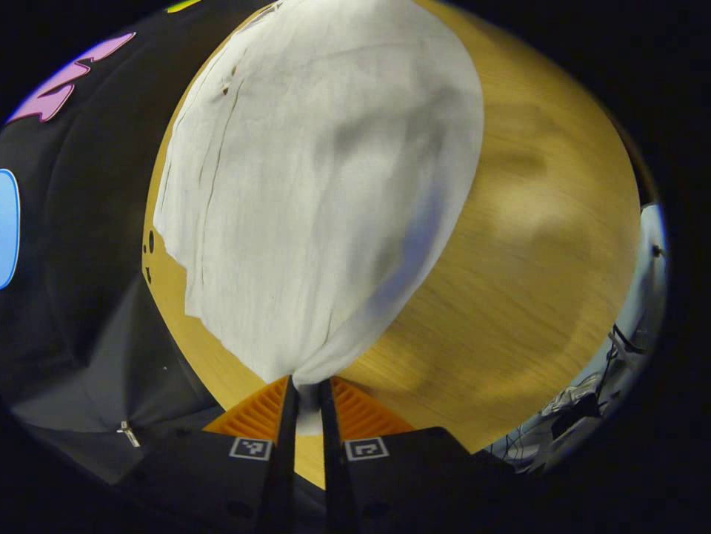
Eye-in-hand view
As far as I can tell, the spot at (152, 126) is 12.0 inches from the camera.
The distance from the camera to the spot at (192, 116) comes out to 8.9 inches.
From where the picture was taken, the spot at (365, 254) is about 4.4 inches away.
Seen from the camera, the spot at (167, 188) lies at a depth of 10.8 inches.
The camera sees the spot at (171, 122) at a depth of 13.0 inches.
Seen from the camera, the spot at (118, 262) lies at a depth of 15.0 inches.
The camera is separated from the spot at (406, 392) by 4.2 inches.
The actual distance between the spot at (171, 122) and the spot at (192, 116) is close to 9.5 inches.
